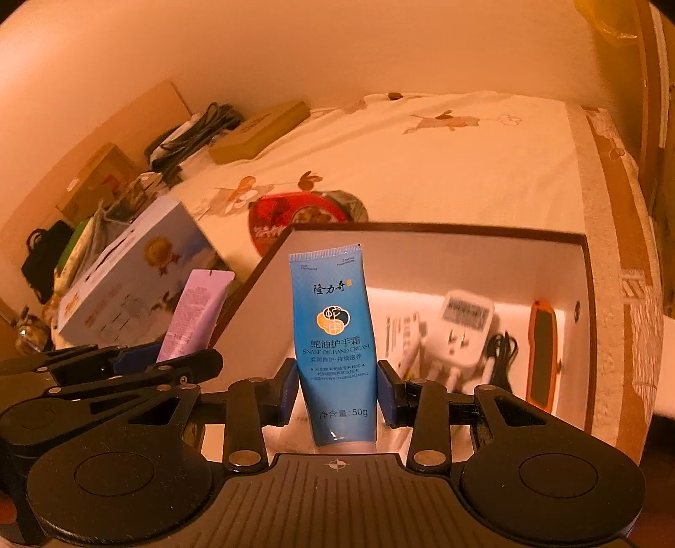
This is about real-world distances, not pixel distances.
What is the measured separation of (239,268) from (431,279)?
37.6 cm

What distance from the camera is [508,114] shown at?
24.12 inches

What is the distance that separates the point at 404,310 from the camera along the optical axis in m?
0.385

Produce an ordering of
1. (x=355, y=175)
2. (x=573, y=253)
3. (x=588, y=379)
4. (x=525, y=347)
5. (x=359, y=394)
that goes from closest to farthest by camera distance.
(x=359, y=394)
(x=588, y=379)
(x=573, y=253)
(x=525, y=347)
(x=355, y=175)

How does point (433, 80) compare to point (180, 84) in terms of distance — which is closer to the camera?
point (433, 80)

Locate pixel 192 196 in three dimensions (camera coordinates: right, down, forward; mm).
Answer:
(-519, -345, 1024)

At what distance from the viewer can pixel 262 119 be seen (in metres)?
1.109

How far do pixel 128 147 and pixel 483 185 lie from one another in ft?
5.633

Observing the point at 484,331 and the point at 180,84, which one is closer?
the point at 484,331

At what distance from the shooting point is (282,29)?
86.0cm

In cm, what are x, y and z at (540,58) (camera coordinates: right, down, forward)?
(54.4, -62.1, 53.0)

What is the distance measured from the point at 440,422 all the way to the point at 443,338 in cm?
23.5

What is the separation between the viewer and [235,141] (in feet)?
3.417

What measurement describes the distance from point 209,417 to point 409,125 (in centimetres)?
84.2

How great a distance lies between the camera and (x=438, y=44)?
0.675 meters

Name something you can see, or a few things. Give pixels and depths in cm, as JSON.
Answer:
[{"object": "purple tube", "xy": [195, 312], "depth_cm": 19.0}, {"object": "blue hand cream tube", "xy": [333, 337], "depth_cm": 14.5}, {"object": "white plug adapter", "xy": [464, 325], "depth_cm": 29.6}]

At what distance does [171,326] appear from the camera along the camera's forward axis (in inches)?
7.48

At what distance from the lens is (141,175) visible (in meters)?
1.165
